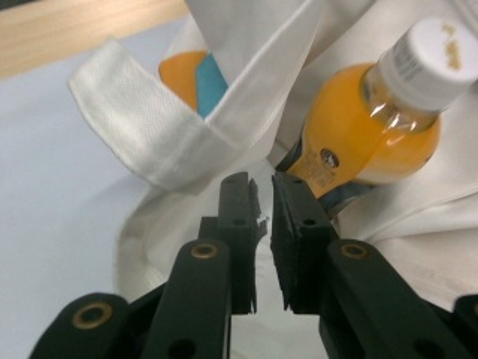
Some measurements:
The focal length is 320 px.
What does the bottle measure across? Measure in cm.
Roughly 5.3 centimeters.

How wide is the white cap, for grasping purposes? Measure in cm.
roughly 3.3 centimeters

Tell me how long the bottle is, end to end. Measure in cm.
About 7.9 centimeters, I think.

